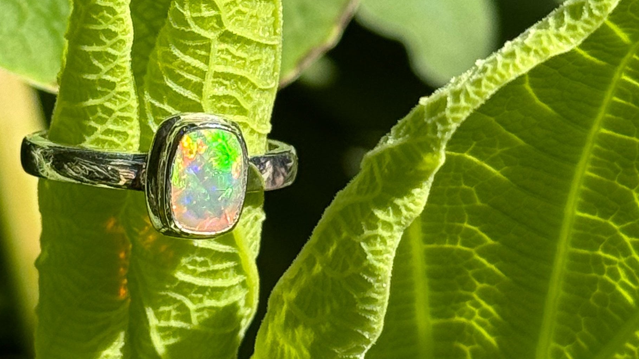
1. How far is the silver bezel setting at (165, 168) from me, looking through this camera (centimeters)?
approx. 13.3 centimeters
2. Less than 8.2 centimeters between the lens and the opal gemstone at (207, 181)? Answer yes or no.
no
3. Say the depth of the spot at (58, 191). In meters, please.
approx. 0.141 meters
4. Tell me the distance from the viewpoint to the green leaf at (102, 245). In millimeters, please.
approx. 141 millimeters
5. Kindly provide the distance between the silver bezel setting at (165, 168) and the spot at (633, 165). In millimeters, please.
approx. 36 millimeters
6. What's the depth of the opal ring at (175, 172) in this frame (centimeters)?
approx. 13.1 centimeters
